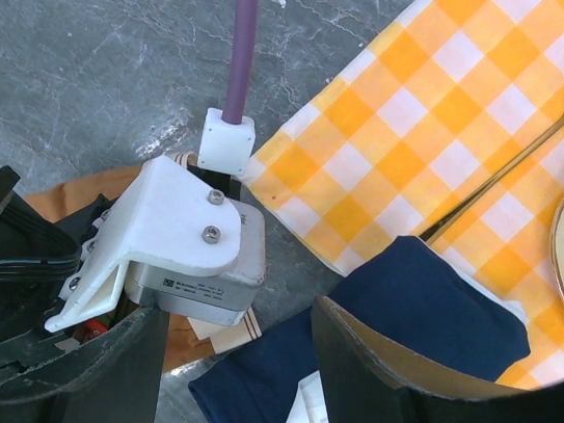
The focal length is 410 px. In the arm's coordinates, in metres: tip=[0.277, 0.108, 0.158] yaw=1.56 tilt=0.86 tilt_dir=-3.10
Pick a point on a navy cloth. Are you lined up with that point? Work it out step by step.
Navy cloth: at (405, 293)
Going straight down, the gripper lands at: (239, 306)
Gap right in the image ≈ 0.095 m
Gap up in the image ≈ -0.007 m (measured in the arm's xy plane; from this camera angle, the point appears above the landing spot)
Image right, in the arm's axes = (cos(yaw), sin(yaw)) = (cos(1.56), sin(1.56)) = (0.011, 1.000)
Image up, in the arm's axes = (-sin(yaw), cos(yaw)) = (-1.000, 0.011)
Move = gap right · image right + gap up · image up = 0.095 · (0.011, 1.000) + (-0.007) · (-1.000, 0.011) = (0.008, 0.095) m
New position = tip + move = (0.277, 0.108) + (0.008, 0.095) = (0.285, 0.203) m
Distance to move = √(0.008² + 0.095²) = 0.095 m
Lined up (within 0.02 m)? 0.095 ≥ 0.02, so no
